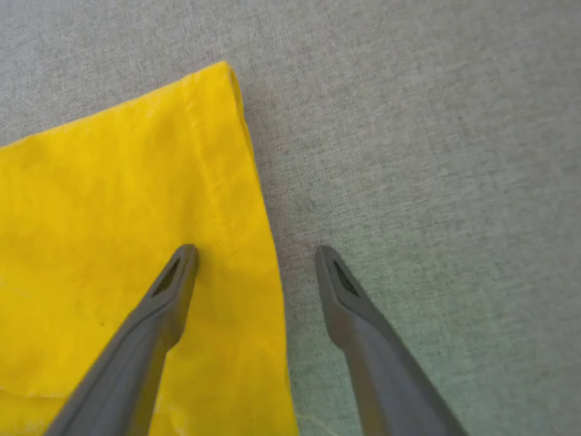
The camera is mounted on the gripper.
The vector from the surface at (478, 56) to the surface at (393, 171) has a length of 49 mm.
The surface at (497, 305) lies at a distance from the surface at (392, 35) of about 96 mm.
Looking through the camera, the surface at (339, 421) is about 102 mm away.
